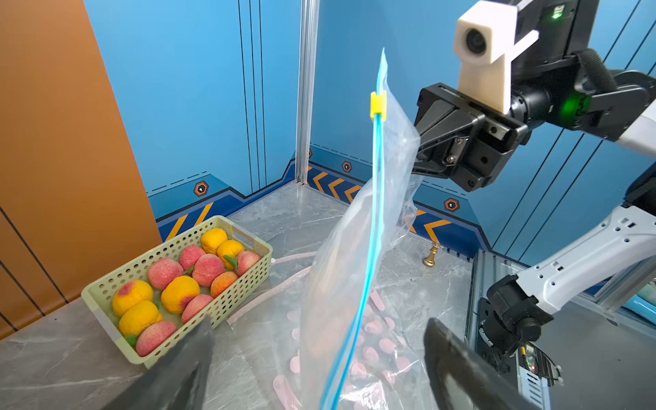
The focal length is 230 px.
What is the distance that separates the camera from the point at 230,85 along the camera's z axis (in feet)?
2.104

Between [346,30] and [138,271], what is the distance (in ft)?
2.741

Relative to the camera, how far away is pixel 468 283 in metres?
0.628

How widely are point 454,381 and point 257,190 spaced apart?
855 millimetres

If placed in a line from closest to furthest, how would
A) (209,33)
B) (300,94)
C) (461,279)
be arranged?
1. (209,33)
2. (461,279)
3. (300,94)

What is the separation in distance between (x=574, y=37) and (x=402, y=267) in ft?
1.779

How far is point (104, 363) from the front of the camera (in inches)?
15.63

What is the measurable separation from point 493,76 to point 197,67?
0.608m

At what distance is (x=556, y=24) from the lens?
0.197 m

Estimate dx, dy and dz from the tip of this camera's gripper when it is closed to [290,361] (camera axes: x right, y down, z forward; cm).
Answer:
(-5.7, 23.0, 33.3)

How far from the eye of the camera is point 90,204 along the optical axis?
0.473m

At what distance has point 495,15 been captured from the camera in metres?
0.154

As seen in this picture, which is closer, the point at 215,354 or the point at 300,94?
the point at 215,354

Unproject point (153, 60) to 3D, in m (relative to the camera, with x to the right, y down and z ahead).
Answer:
(-0.349, -0.275, 0.479)

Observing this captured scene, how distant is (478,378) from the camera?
2.56 inches

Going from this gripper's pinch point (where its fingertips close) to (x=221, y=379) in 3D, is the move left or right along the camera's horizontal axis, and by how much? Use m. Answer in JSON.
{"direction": "left", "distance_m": 0.171}

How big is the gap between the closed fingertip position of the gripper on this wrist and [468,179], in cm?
21.2

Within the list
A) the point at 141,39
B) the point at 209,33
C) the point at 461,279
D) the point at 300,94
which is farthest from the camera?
the point at 300,94

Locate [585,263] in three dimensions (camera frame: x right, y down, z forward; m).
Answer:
(0.422, 0.094, 0.365)

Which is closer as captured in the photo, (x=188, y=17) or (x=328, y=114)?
(x=188, y=17)

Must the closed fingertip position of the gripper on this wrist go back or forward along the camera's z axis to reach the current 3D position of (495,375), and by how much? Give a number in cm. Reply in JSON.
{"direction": "back", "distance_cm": 3.0}

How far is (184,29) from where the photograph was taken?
0.506 meters

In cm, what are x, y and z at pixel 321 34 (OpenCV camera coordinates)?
(0.2, -52.7, 77.8)

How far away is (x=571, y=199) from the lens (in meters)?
0.584

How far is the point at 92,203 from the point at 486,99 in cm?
68.4

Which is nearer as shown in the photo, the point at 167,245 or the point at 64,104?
the point at 64,104

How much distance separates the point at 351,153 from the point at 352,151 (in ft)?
0.040
